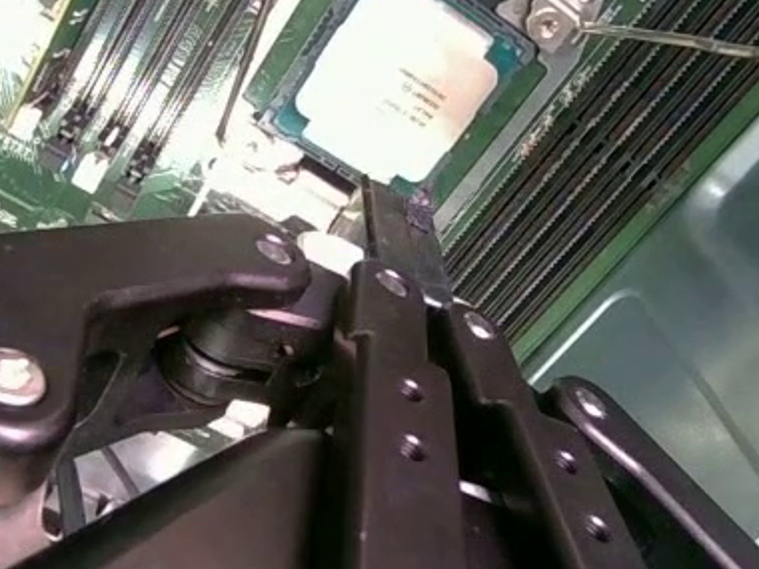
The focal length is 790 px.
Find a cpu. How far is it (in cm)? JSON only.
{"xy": [406, 86], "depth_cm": 20.7}
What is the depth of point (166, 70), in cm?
21.1
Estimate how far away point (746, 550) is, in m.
0.100
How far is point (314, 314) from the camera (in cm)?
11.4
